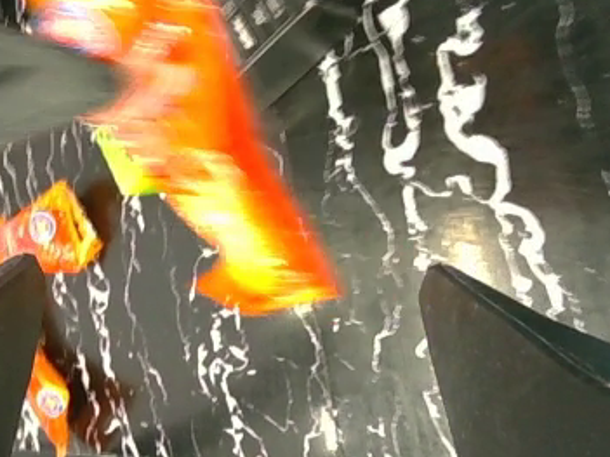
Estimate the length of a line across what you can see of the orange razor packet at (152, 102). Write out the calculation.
Real span ≈ 5.5 cm
Edges: (108, 131), (234, 50)
Span in pixels = √((234 - 108)² + (131 - 50)²) = 150 px
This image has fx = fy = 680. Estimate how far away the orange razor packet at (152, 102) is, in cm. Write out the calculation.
Distance = focal length · real span / span in pixels = 680 · 5.5 / 150 = 24.9 cm
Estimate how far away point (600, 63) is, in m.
0.314
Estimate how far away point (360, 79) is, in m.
0.394
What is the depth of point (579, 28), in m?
0.319
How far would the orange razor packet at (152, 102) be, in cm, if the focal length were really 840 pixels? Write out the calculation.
Distance = focal length · real span / span in pixels = 840 · 5.5 / 150 = 30.8 cm
